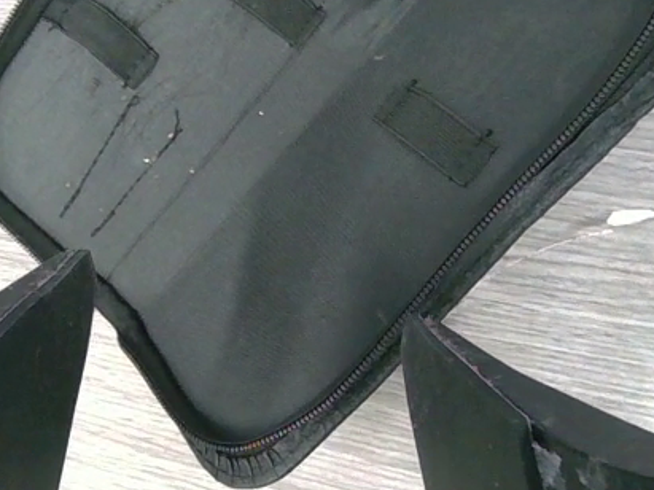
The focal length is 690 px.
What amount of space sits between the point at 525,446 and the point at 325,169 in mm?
163

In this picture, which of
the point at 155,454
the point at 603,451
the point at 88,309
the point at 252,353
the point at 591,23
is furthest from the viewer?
the point at 155,454

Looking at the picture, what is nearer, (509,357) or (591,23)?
(591,23)

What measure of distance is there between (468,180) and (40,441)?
13.9 centimetres

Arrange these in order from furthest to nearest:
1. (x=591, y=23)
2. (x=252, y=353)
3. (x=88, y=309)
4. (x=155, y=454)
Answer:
(x=155, y=454) → (x=252, y=353) → (x=591, y=23) → (x=88, y=309)

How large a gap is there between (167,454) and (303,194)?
0.115 metres

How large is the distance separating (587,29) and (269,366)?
0.140 m

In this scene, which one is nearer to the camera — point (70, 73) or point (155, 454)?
point (70, 73)

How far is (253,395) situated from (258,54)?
0.394 ft

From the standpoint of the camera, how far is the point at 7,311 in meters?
0.110

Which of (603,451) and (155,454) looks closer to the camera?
(603,451)

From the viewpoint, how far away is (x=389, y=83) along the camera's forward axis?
0.769 feet

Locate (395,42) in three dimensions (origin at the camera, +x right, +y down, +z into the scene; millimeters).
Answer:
(23, -69, 239)

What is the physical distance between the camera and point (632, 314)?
23.4cm

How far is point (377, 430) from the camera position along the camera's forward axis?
0.249 metres

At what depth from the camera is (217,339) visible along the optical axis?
239 mm

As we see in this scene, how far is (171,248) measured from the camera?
258 mm

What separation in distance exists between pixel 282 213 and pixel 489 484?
15.6 cm

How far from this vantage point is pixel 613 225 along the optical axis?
0.771 ft

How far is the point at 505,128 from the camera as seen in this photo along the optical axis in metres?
0.206

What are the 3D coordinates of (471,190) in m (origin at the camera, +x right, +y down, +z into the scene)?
(0.041, -0.016, 0.205)

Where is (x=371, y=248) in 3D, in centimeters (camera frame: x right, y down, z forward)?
(1.3, 0.1, 22.0)

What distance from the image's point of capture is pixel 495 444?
0.096m
